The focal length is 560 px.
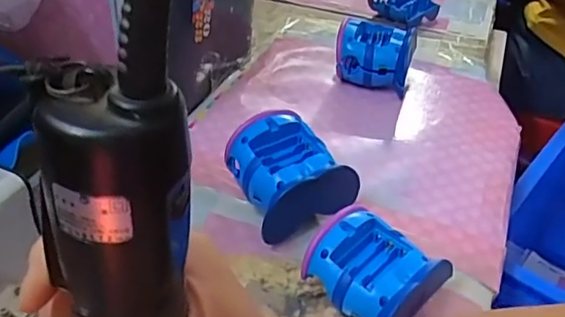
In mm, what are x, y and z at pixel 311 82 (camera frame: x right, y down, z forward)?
(35, -92, 681)

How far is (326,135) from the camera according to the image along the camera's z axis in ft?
1.93

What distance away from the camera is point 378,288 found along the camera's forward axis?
0.40 m

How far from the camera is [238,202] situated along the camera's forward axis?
0.51 m

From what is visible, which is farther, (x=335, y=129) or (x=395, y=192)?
(x=335, y=129)

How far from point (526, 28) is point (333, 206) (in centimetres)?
90.7

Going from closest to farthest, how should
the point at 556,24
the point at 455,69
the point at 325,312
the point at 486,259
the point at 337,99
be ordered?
the point at 325,312 → the point at 486,259 → the point at 337,99 → the point at 455,69 → the point at 556,24

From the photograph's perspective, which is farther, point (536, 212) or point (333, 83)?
point (536, 212)

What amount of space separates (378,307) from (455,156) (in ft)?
0.77

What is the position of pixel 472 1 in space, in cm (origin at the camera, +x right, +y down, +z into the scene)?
(31.9, -26.3, 94.8)

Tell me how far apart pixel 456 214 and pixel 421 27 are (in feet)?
1.38

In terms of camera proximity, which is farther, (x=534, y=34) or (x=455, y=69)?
(x=534, y=34)

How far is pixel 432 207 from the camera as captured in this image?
514 mm

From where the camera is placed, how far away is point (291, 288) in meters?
0.45

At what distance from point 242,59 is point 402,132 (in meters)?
0.23

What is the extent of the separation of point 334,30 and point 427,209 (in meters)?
0.39

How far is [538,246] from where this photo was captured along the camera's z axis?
1009mm

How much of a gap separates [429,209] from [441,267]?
0.10 meters

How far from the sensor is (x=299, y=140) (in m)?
0.49

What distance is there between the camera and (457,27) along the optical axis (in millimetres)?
869

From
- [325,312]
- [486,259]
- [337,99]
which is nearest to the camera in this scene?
[325,312]

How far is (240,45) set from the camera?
721mm

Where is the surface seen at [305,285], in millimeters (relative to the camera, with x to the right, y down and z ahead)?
(18, 100, 445)
